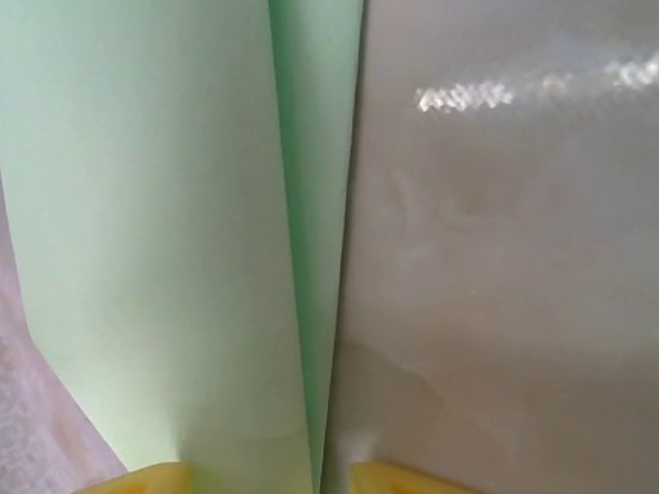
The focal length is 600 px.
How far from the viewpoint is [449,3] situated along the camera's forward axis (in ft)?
0.209

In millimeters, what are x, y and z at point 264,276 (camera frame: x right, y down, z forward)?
(-10, 4, 89)

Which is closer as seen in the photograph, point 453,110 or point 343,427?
point 453,110

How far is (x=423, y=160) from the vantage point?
2.80 inches

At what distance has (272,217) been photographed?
0.283ft

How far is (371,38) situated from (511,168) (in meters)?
0.023

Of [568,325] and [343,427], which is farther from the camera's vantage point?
[343,427]

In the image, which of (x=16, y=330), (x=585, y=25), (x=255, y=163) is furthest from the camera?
(x=16, y=330)

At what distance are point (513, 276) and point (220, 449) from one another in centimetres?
5.8

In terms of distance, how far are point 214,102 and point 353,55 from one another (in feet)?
0.086

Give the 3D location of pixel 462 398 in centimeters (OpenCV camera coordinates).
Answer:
(1.6, 1.9, 7.6)

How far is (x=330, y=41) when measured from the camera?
74 millimetres

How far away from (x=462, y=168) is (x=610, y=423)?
1.20 inches

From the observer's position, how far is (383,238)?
0.079 meters

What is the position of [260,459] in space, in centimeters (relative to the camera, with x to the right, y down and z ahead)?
(-1.2, 3.5, 9.7)

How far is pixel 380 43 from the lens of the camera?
0.071m

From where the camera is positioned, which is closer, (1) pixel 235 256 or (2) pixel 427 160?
(2) pixel 427 160

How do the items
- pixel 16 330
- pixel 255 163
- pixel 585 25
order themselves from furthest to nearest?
pixel 16 330 → pixel 255 163 → pixel 585 25

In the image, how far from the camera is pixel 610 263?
5.9cm

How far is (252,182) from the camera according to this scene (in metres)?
0.087

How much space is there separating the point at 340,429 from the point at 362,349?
1.7cm

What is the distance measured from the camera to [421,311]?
77mm
